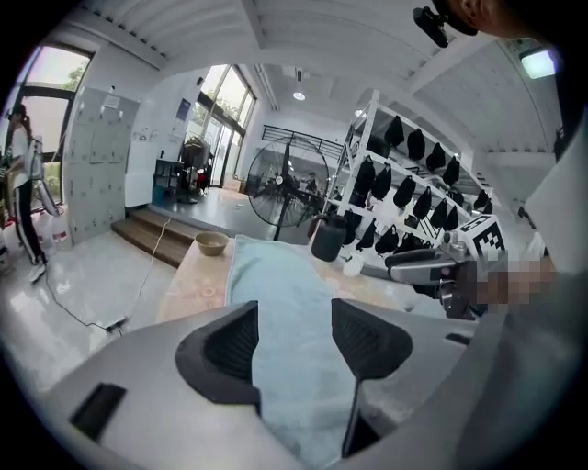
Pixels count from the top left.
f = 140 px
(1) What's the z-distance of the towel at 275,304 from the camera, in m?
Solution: Approximately 0.314 metres
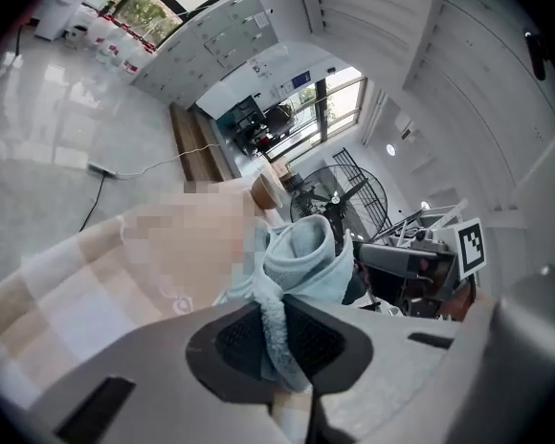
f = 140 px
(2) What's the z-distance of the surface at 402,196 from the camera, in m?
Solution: Approximately 5.166 metres
